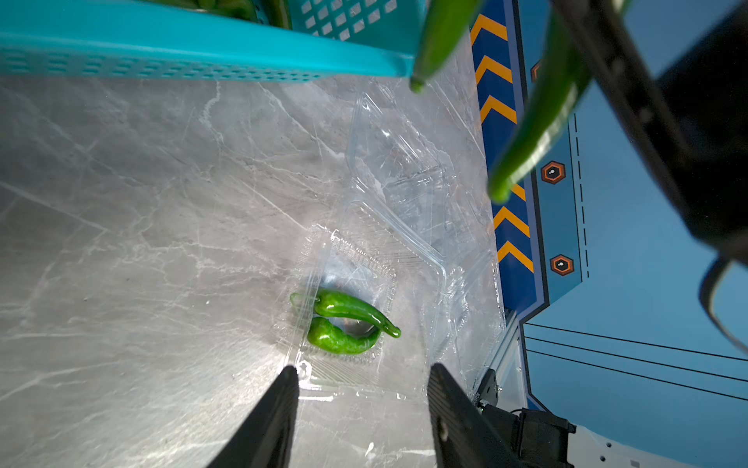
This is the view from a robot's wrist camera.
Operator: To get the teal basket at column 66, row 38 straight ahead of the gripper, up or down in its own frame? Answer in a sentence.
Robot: In the gripper's own frame, the vertical direction toward the teal basket at column 66, row 38 is up.
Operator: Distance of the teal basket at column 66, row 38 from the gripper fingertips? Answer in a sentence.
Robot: Measured from the fingertips, the teal basket at column 66, row 38 is 12.0 cm away.
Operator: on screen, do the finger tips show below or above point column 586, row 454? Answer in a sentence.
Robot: In the image, the finger tips are above point column 586, row 454.
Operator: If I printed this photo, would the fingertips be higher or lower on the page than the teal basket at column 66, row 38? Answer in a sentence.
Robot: In the photo, the fingertips appear lower than the teal basket at column 66, row 38.
